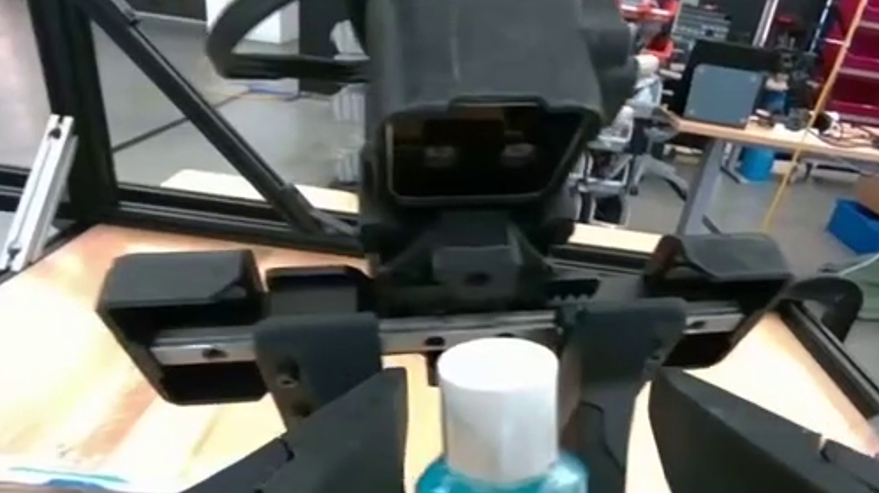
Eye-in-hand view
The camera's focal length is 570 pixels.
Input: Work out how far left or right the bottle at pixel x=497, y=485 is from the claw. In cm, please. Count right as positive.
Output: -0.6
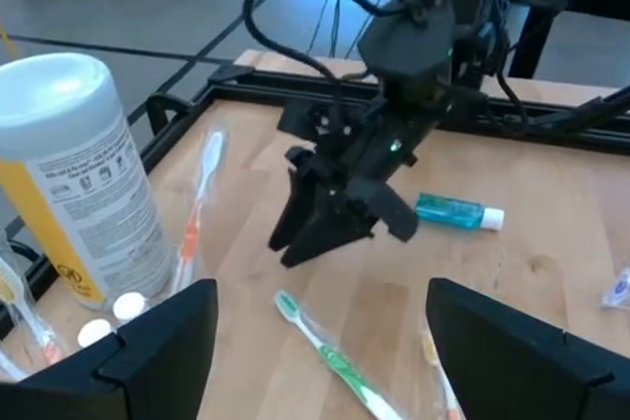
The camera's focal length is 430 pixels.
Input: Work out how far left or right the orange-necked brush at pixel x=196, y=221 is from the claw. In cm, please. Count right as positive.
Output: -7.9
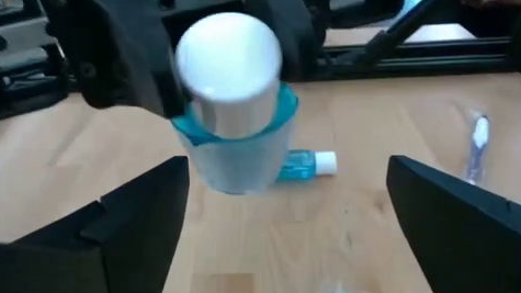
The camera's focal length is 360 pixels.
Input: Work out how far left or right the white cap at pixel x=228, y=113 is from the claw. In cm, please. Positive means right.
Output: -1.5
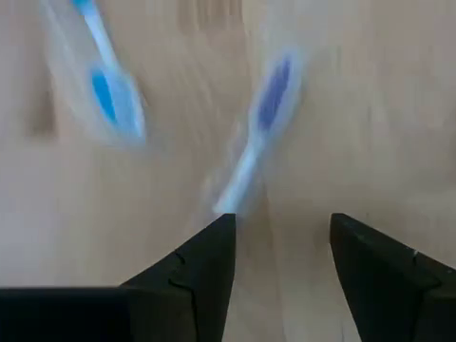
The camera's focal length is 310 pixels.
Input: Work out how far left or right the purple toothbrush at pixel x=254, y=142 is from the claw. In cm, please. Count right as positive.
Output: -1.0
